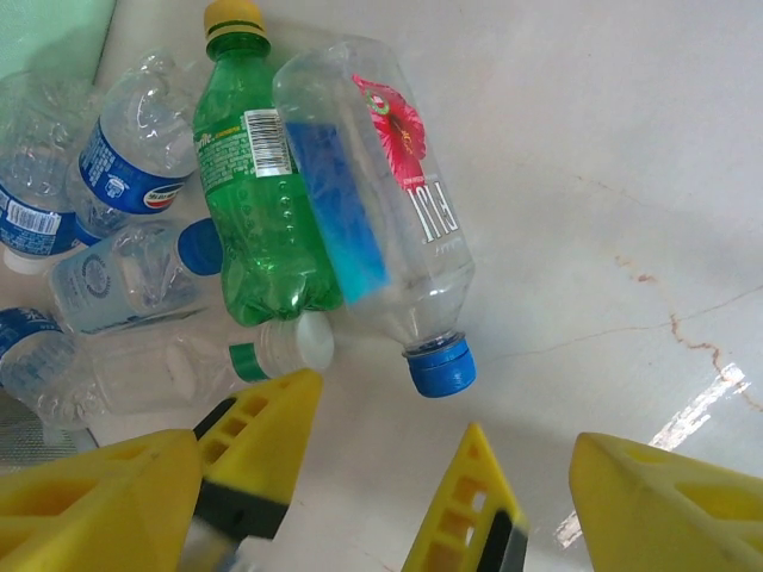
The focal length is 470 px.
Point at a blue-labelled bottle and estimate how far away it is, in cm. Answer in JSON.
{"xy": [388, 221], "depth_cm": 19.2}
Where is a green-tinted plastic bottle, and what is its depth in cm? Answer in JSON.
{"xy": [277, 267], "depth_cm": 21.8}
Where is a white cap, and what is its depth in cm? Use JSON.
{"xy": [22, 265], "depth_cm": 36.6}
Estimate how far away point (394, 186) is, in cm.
18.9
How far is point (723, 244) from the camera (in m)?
0.18
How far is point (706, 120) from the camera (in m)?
0.18
